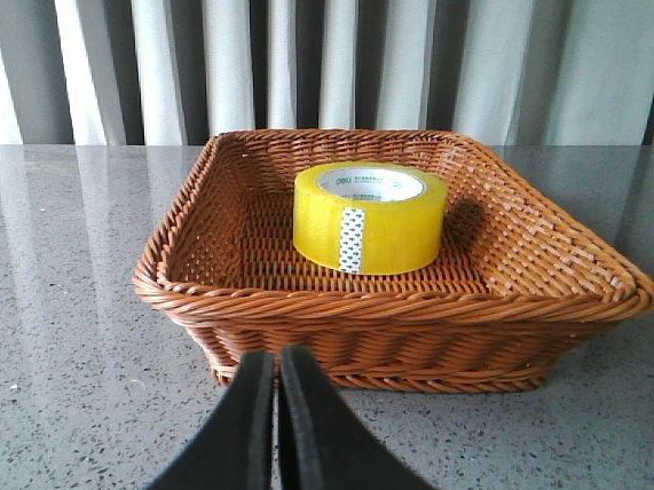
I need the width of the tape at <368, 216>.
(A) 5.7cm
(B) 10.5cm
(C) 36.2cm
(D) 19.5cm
B
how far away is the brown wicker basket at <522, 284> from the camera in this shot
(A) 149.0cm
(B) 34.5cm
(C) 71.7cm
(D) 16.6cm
B
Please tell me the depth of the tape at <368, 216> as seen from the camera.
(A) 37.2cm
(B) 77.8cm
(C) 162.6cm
A
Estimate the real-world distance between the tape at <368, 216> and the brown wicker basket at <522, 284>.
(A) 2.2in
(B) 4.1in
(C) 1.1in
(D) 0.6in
B
